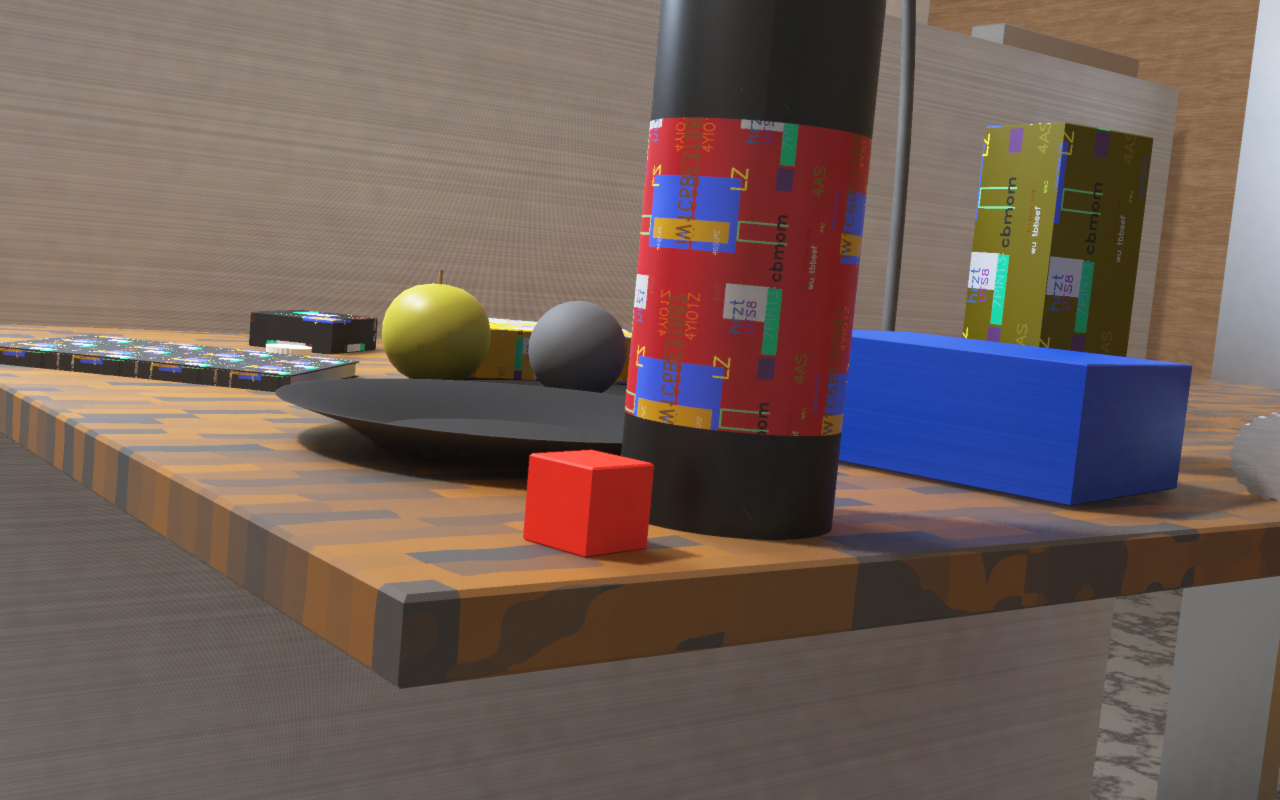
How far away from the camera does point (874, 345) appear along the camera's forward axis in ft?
2.424

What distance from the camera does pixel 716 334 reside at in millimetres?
521

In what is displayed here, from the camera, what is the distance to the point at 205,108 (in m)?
1.240

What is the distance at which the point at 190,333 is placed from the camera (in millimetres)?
1238

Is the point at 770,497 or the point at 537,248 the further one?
the point at 537,248

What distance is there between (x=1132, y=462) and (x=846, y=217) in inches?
10.77

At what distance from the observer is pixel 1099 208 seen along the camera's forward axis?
0.841 m

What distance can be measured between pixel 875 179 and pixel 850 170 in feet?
4.128

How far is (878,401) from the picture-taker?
0.738 metres

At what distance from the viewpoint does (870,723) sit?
1.885 m

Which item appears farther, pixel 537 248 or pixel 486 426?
pixel 537 248

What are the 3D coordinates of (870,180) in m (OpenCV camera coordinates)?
(0.288, -0.274, 1.748)

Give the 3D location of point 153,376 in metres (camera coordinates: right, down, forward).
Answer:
(-0.301, -0.015, 0.866)

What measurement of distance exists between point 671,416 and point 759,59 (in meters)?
0.136

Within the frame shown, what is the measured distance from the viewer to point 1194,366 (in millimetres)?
4562

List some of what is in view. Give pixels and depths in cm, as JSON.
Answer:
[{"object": "block", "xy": [588, 502], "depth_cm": 46.7}]

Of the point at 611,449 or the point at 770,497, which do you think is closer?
the point at 770,497

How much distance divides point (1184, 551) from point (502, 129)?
94.0 cm
